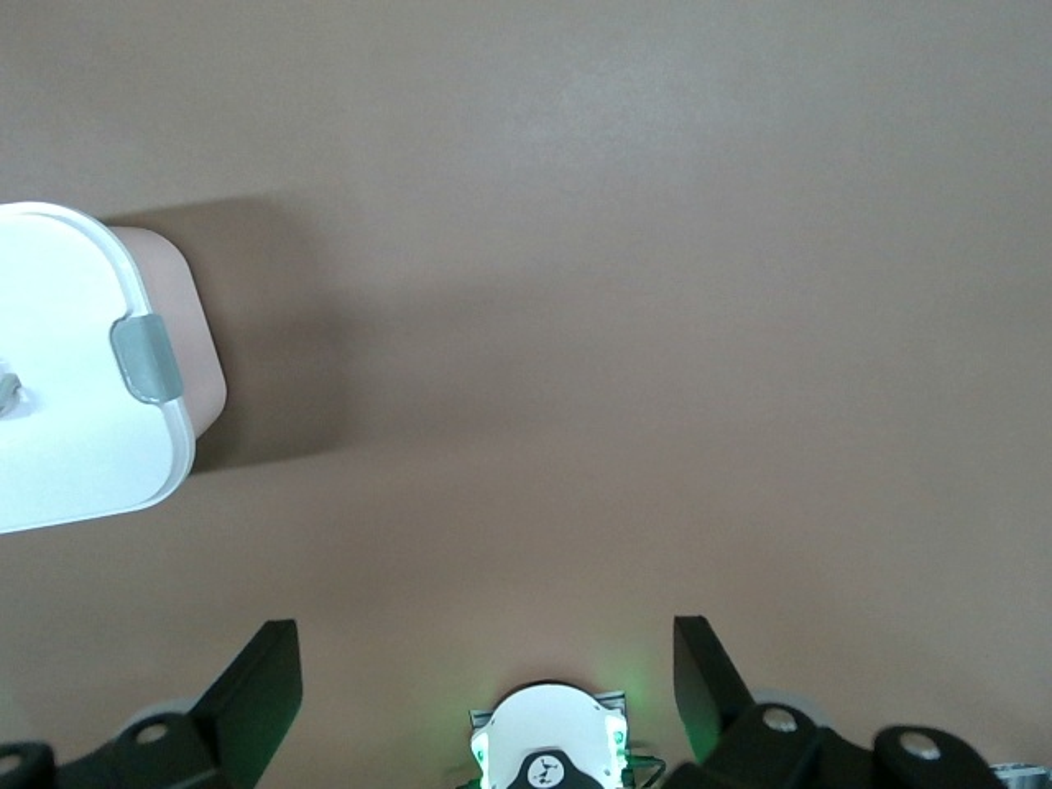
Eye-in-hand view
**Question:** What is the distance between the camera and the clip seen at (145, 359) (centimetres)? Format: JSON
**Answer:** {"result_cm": 45.9}

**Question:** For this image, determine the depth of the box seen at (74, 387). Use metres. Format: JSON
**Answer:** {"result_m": 0.464}

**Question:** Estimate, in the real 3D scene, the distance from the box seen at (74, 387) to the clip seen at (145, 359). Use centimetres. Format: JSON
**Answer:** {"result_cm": 5.9}

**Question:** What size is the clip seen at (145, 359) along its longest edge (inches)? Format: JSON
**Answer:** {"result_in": 2.6}

